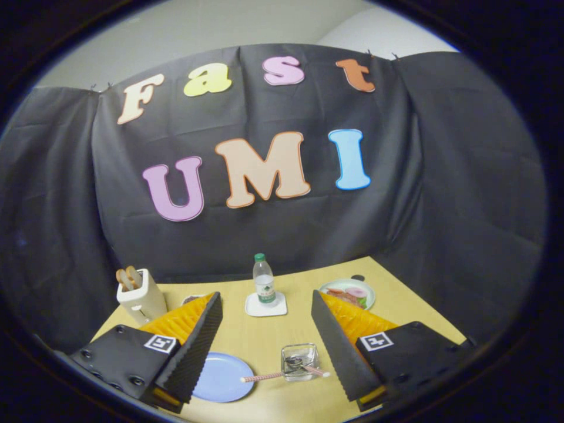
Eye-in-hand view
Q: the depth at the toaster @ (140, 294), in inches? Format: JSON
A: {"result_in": 15.9}
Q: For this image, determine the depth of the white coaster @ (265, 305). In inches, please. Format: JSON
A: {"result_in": 22.2}
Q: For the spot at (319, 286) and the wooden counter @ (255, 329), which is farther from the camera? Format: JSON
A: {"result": "spot at (319, 286)"}
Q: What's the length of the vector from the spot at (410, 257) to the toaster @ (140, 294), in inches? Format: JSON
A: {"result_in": 45.8}
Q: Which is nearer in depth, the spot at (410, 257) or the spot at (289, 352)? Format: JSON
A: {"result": "spot at (289, 352)"}
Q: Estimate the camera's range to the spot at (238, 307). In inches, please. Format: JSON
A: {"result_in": 22.6}
